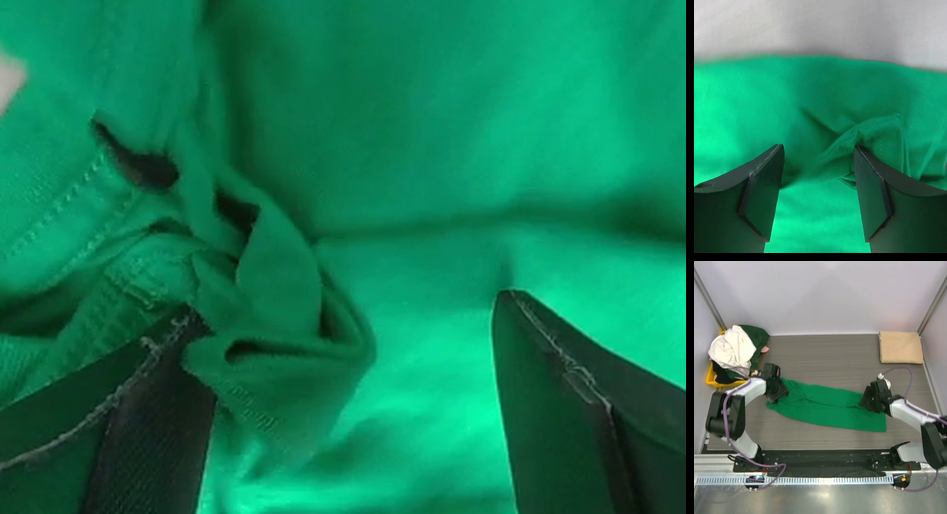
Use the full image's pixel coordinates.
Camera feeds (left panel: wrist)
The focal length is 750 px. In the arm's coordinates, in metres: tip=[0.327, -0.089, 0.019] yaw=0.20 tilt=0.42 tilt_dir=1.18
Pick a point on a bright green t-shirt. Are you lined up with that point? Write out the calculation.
Bright green t-shirt: at (532, 38)
Going straight down, the gripper lands at: (363, 306)
Error right in the picture ≈ 0.030 m
Error up in the picture ≈ 0.052 m
Picture right, in the arm's axes = (cos(yaw), sin(yaw)) = (cos(0.20), sin(0.20)) = (0.980, 0.199)
Picture up, in the arm's axes = (-sin(yaw), cos(yaw)) = (-0.199, 0.980)
Move = error right · picture right + error up · picture up = 0.030 · (0.980, 0.199) + 0.052 · (-0.199, 0.980) = (0.019, 0.057) m
Target = tip + move = (0.327, -0.089) + (0.019, 0.057) = (0.346, -0.032) m
Distance to move = √(0.019² + 0.057²) = 0.060 m
Lined up (within 0.02 m)? 0.060 ≥ 0.02, so no
